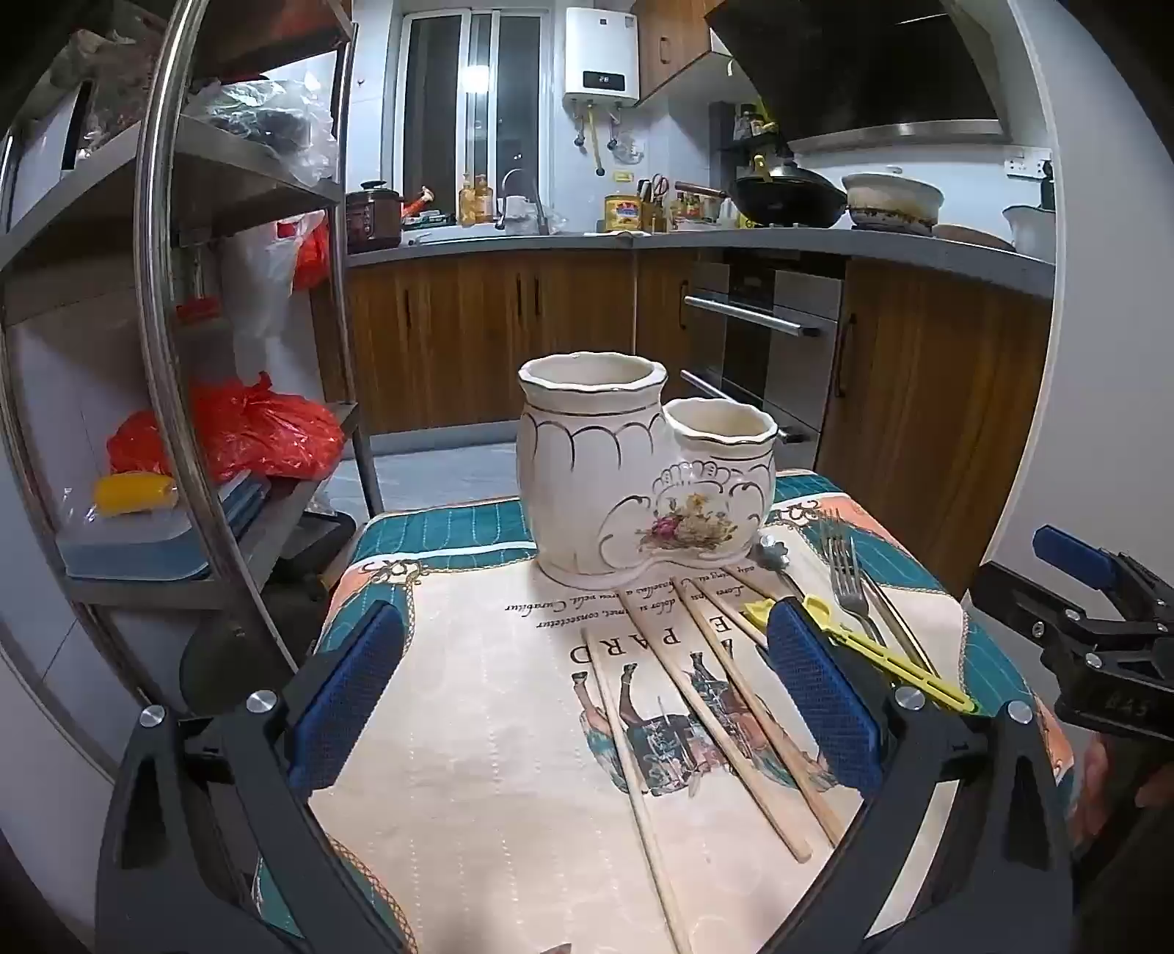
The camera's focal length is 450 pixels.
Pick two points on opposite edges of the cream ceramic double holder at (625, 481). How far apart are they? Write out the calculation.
Real size ≈ 13.1 cm
Edges: (647, 360), (647, 566)
Apparent size = 566 - 360 = 206 px
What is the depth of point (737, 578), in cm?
29.1
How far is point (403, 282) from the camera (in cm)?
139.3
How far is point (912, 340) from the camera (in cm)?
50.1
